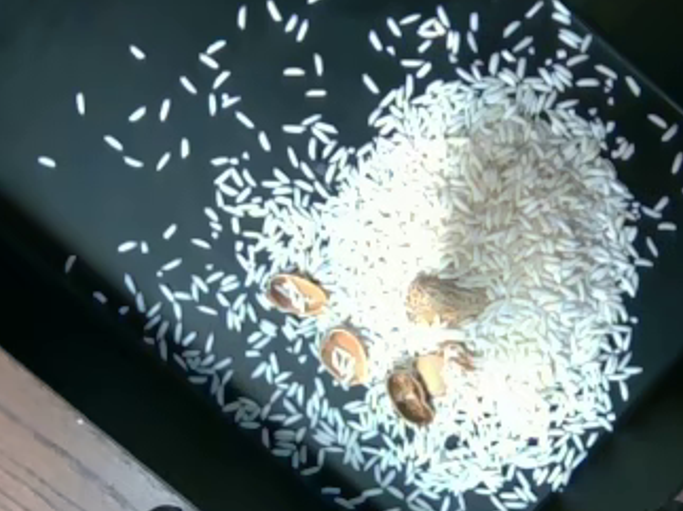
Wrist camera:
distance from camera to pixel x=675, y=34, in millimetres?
Approximately 183 mm.
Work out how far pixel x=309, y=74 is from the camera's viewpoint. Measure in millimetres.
Close to 217 mm.
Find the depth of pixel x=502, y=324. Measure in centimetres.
20.7 cm from the camera.
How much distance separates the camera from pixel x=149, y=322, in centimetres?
About 22.8 cm.
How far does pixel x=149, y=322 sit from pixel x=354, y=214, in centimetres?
The distance is about 7.5 cm.
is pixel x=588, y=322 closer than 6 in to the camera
No.
